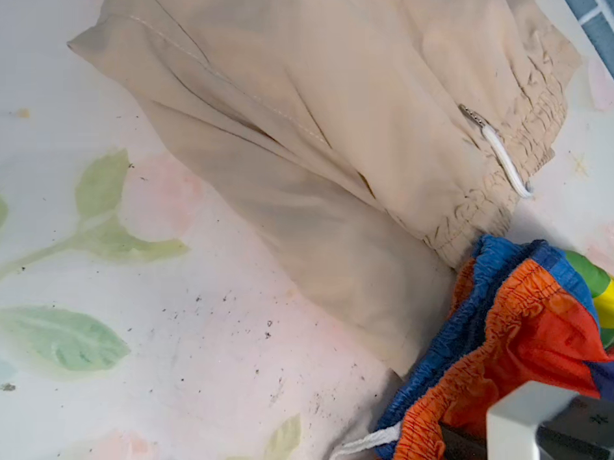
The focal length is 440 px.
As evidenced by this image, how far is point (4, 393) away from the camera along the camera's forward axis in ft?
0.60

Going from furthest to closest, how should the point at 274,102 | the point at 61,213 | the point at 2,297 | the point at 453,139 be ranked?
the point at 453,139
the point at 274,102
the point at 61,213
the point at 2,297

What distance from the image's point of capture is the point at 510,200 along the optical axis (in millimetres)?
301

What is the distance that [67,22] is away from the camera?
24.1cm

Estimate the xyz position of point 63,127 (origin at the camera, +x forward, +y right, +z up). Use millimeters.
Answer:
(226, -119, 45)

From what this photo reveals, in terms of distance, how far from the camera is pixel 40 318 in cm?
19.8

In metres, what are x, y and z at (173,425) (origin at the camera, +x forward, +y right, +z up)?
(0.209, -0.068, -0.093)

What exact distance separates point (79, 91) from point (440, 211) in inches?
8.23

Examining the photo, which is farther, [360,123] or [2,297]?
[360,123]

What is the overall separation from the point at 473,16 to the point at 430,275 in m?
0.16

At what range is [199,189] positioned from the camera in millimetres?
248

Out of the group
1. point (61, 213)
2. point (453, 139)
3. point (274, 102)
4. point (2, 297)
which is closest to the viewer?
point (2, 297)

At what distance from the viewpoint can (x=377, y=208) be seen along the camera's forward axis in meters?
0.28

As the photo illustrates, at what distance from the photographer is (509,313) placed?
25.2 cm

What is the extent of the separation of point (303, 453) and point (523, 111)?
26.1 cm

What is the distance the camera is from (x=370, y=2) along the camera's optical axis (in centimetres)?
26.8

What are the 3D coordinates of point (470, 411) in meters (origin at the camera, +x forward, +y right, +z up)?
(0.230, 0.091, -0.095)

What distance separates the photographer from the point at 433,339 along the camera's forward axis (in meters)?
0.27

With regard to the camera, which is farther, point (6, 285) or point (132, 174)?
point (132, 174)

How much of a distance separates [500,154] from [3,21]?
0.28m

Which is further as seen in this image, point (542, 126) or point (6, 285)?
point (542, 126)

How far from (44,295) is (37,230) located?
0.03 m

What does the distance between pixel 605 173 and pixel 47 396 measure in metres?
0.48
